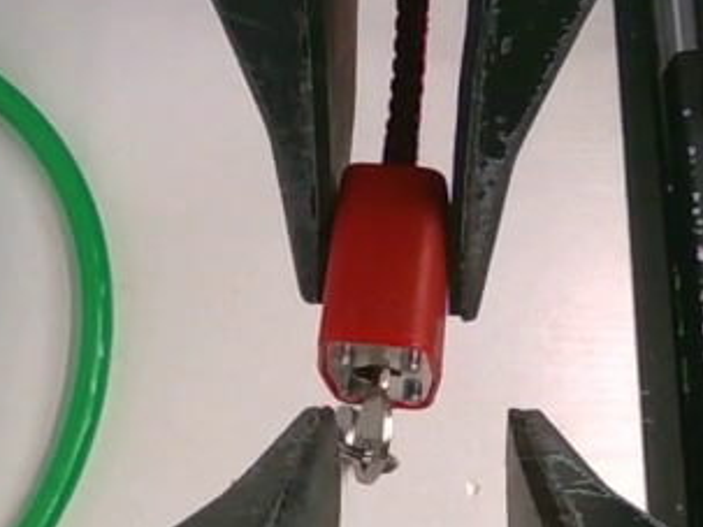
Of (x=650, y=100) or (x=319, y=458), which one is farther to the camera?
(x=650, y=100)

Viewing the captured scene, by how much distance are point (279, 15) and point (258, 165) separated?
0.956 feet

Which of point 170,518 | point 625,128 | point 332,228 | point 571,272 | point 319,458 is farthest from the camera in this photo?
point 625,128

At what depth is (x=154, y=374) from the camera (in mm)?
389

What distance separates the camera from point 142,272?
1.318 feet

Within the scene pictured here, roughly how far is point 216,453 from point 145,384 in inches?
1.52

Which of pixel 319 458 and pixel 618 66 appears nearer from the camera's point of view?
pixel 319 458

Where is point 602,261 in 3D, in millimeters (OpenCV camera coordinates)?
(107, -1, 417)

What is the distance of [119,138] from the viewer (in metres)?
0.42

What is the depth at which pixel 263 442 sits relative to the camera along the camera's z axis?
38.3 centimetres

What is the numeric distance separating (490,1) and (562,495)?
0.06 m

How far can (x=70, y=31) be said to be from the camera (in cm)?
43.3

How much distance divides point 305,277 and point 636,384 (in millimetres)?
269

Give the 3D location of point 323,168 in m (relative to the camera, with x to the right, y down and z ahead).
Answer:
(-0.004, -0.014, 0.150)

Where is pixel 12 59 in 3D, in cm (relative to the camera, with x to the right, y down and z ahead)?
(-13.8, -8.4, 42.7)

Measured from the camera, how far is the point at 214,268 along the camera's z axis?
0.40m

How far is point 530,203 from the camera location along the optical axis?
0.42 meters

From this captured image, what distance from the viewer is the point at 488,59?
0.13m

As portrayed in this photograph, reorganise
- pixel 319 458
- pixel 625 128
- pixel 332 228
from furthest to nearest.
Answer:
1. pixel 625 128
2. pixel 332 228
3. pixel 319 458

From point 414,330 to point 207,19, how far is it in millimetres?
323

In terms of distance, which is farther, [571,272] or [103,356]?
[571,272]

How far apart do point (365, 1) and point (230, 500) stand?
14.47 inches

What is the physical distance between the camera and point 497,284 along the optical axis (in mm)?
410
